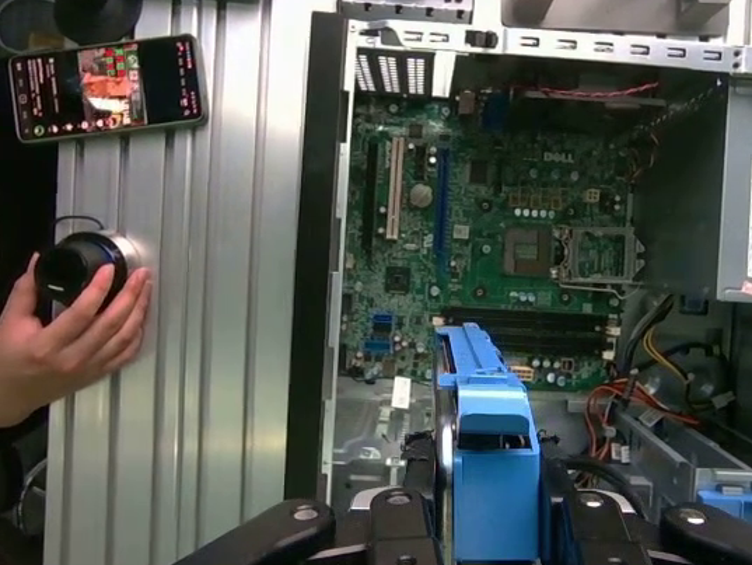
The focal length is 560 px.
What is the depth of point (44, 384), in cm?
44.8
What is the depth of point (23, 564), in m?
0.869
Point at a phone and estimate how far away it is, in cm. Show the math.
Position in the image: (142, 84)
Edge pixels: (102, 45), (112, 132)
Size in the image = sqrt((112 - 102)**2 + (132 - 45)**2) = 88 px
Physical size ~ 7.7 cm
Distance = focal length * physical size / size in the image = 560 * 7.7 / 88 = 49.0 cm
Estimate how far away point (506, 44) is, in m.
0.325
